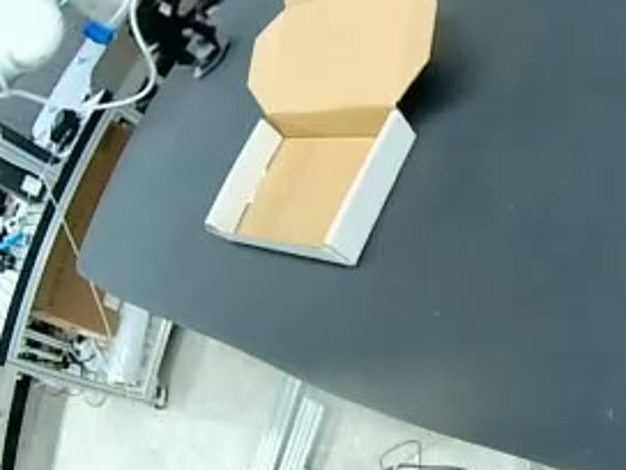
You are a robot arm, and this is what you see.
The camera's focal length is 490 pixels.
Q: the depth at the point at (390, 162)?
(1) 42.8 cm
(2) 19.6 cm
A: 1
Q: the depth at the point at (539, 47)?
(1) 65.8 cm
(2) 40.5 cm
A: 2
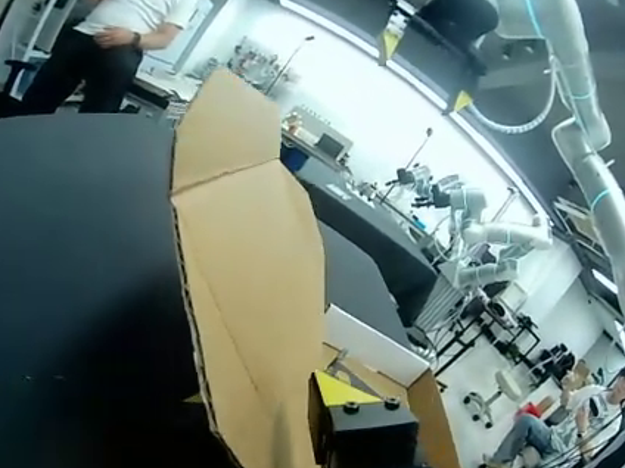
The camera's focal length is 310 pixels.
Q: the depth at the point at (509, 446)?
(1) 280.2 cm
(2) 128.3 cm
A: 2
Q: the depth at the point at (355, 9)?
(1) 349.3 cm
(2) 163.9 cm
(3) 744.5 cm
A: 1
